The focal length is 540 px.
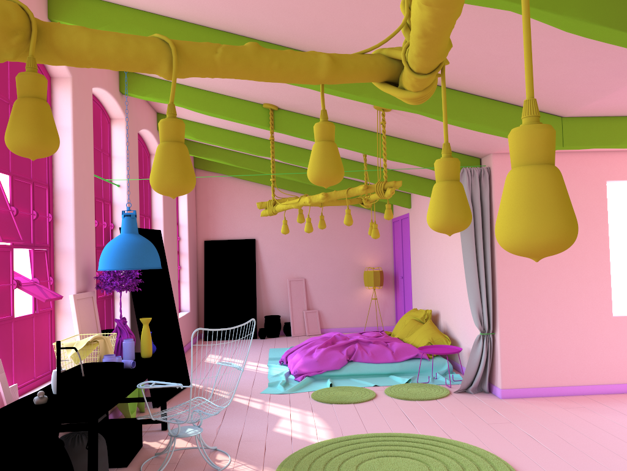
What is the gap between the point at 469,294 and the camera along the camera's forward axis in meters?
6.64

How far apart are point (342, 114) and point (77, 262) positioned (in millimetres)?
3314

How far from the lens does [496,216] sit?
21.4 ft

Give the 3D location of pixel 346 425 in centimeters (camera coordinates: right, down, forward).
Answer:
(34, 190, 561)

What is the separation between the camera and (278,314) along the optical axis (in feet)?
40.5

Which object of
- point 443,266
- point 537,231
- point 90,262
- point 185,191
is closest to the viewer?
point 537,231

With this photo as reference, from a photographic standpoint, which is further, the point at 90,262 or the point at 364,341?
the point at 364,341

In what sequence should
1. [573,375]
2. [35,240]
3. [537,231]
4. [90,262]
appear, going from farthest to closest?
[573,375] > [90,262] > [35,240] > [537,231]

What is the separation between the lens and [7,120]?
4.33 meters

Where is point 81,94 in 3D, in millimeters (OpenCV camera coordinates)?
(-2292, -1448, 5357)

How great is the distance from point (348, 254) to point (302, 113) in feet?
20.1

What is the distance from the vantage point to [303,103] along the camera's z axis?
632 centimetres

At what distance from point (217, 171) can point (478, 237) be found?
283 inches

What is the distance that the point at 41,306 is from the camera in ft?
15.7

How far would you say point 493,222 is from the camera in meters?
6.56

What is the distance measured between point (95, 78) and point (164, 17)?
152cm

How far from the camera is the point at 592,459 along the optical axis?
14.8 ft

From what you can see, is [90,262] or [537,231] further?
[90,262]

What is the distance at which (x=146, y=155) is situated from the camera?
877 centimetres

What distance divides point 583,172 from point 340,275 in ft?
21.7

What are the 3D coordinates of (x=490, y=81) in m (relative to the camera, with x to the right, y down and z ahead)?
(1.46, -1.31, 4.47)

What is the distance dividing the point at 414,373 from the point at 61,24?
7.37 meters

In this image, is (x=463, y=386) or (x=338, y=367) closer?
(x=463, y=386)
